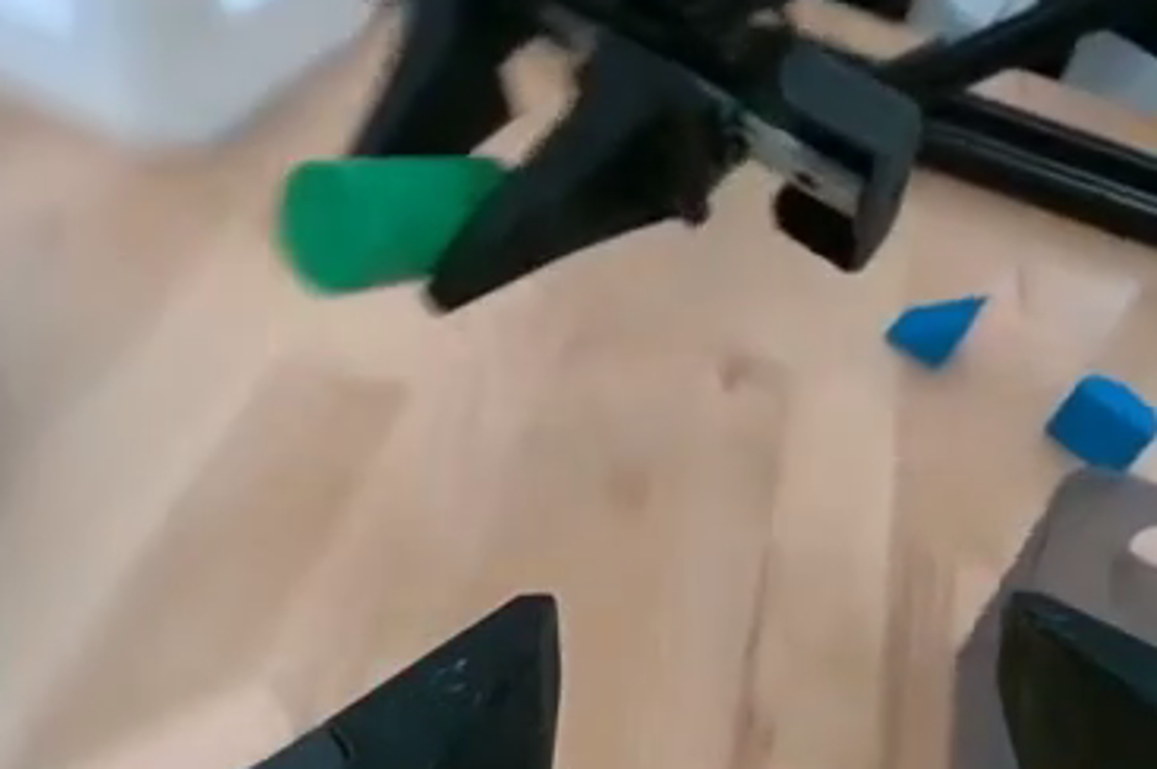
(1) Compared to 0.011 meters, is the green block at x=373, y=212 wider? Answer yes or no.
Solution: Yes.
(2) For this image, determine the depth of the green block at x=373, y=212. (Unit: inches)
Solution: Close to 8.8 inches.
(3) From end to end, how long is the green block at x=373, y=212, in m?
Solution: Roughly 0.042 meters.
